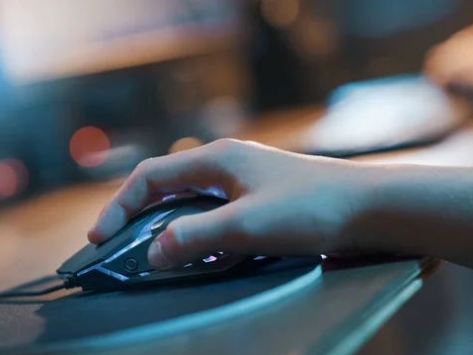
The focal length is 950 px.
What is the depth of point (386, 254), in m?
0.477
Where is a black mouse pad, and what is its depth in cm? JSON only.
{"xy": [100, 317], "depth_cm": 44.7}
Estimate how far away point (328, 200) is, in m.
0.461
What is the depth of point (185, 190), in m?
0.522
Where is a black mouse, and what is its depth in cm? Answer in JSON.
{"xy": [134, 250], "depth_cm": 48.8}
